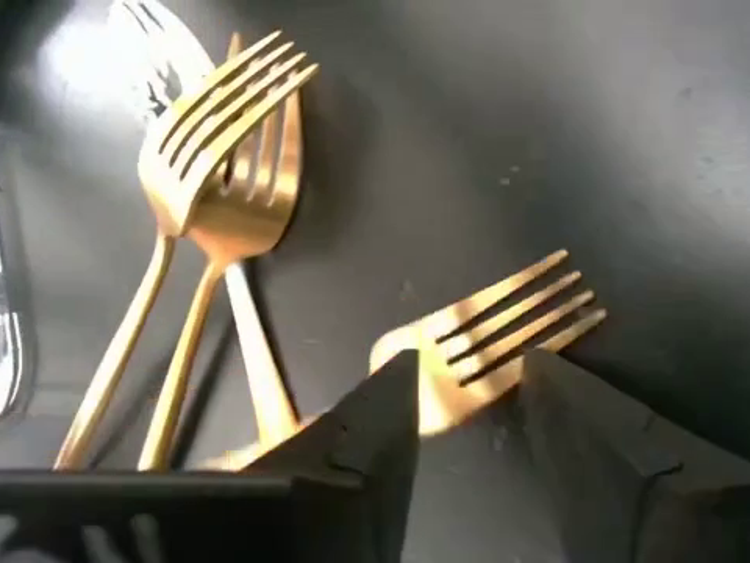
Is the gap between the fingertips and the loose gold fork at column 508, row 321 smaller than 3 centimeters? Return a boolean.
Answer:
true
